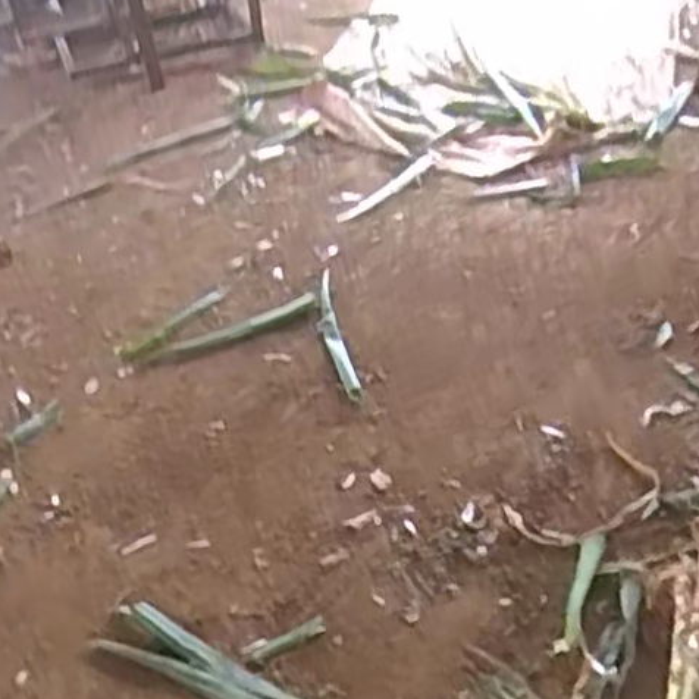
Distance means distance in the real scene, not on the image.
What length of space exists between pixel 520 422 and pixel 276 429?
0.424 metres

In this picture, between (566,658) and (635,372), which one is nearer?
(566,658)

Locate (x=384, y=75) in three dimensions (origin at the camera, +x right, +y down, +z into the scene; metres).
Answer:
(0.089, -0.718, 2.671)

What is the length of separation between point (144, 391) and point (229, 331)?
0.721 feet

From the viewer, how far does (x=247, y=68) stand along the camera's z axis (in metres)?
2.733

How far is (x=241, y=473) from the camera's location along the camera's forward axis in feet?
5.400

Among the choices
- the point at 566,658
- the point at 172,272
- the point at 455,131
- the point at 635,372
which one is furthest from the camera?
the point at 455,131

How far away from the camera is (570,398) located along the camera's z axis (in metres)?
1.759

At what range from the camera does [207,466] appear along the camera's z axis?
165.4cm

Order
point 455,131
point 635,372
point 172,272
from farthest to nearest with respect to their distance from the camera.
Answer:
point 455,131
point 172,272
point 635,372

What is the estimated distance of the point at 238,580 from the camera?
1479 mm

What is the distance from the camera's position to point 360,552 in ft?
4.978

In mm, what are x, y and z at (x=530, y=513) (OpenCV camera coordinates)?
(290, 262, 1572)

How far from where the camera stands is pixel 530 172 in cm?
233.5

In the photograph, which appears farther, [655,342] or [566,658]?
[655,342]

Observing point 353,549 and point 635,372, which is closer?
point 353,549

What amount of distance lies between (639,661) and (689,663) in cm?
6.6

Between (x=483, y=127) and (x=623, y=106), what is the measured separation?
37.3 centimetres

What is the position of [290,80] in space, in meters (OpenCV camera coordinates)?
(-0.160, -0.713, 2.687)

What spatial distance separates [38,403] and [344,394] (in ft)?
1.827

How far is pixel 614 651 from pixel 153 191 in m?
1.482

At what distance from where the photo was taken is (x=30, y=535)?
1.539m

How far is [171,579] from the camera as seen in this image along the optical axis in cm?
148.4
